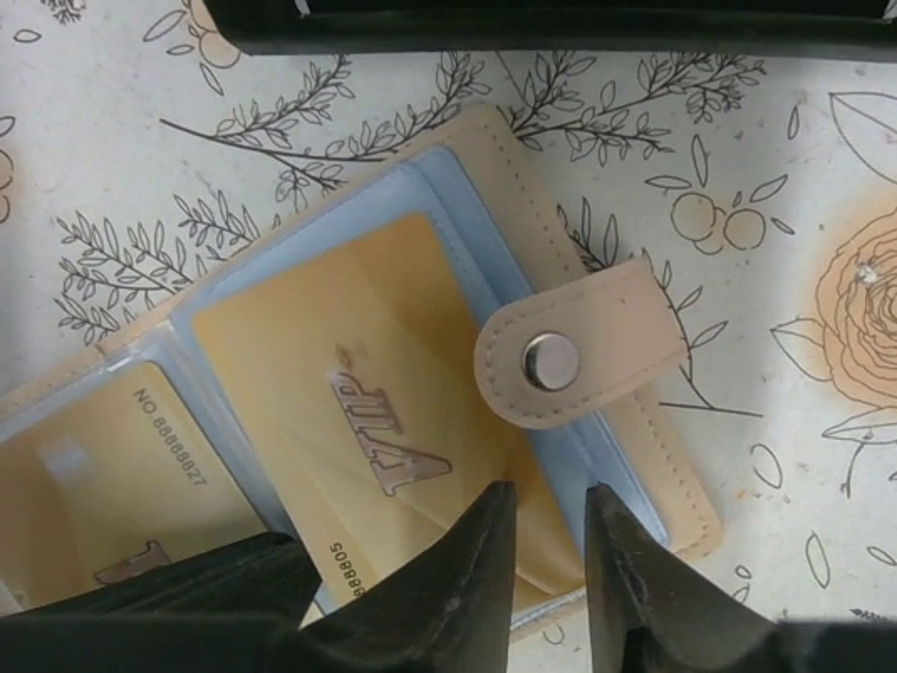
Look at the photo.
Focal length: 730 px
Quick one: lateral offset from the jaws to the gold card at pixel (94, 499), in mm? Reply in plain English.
The side-to-side move that centers the gripper on the gold card at pixel (94, 499) is 102 mm left.
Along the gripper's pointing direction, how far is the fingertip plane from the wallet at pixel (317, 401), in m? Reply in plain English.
In the gripper's forward direction, the gap from the tips to the wallet at pixel (317, 401) measures 0.017 m.
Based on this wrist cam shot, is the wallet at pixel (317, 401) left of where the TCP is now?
Yes.
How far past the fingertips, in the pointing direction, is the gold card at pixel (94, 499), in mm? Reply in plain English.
Depth-wise, along the approach, the gold card at pixel (94, 499) lies in front of the fingers by 6 mm.
